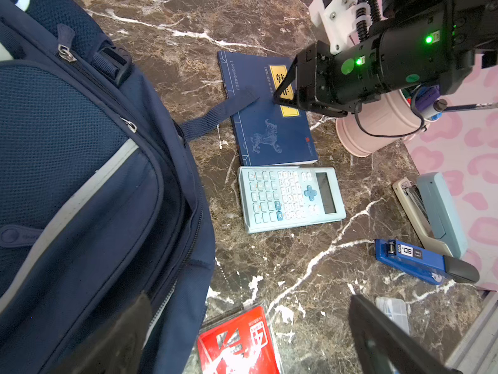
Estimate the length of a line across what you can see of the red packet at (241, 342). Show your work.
Physical span ≈ 8.5 cm
Edge pixels: (198, 351), (274, 336)
Apparent span = √((274 - 198)² + (351 - 336)²) = 77 px
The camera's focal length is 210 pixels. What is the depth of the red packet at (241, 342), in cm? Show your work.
Distance from the camera = focal length · physical span / apparent span = 210 · 8.5 / 77 = 23.2 cm
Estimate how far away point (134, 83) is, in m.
0.217
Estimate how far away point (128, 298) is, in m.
0.151
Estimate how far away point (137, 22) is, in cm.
29.8
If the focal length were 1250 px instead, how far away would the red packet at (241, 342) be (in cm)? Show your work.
Distance from the camera = focal length · physical span / apparent span = 1250 · 8.5 / 77 = 138.0 cm
